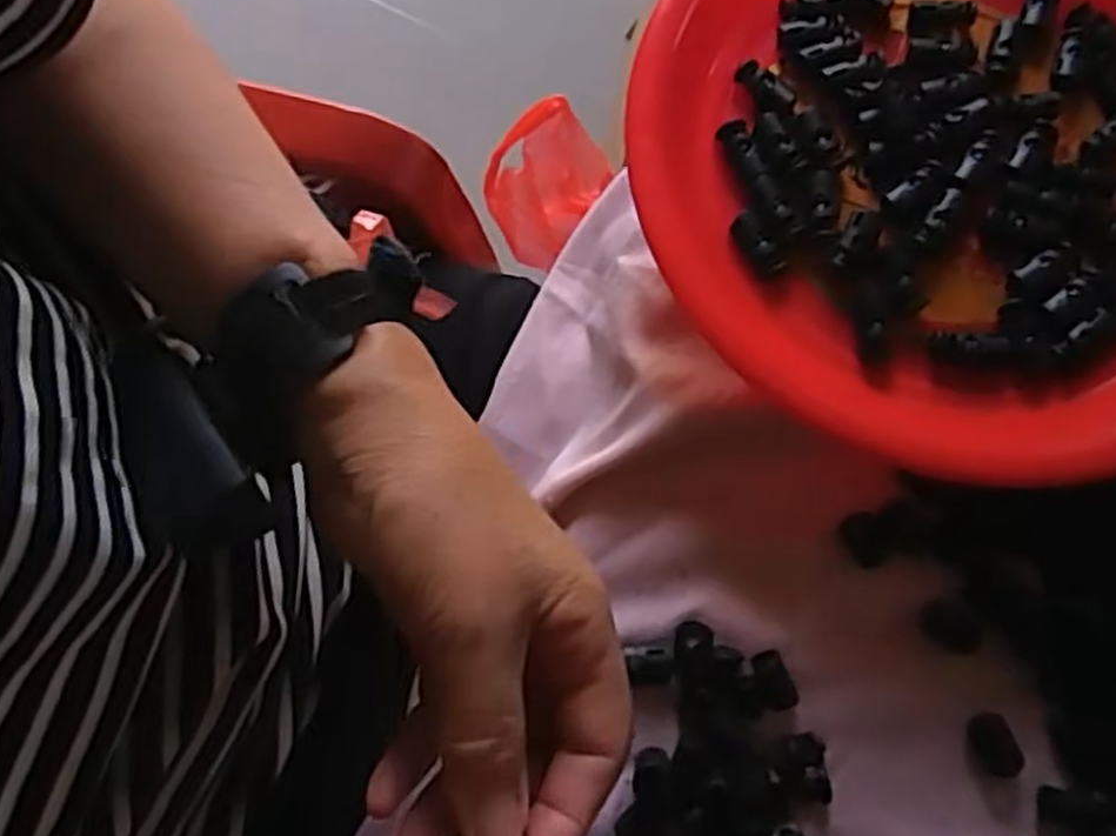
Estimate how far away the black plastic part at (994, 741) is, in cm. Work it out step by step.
Endpoints: (979, 712), (1010, 779)
Real span: about 2.7 cm
Span in the image = sqrt((1010 - 979)^2 + (779 - 712)^2) = 74 px
Focal length: about 910 px
Distance = focal length * real span / span in the image = 910 * 2.7 / 74 = 33.2 cm
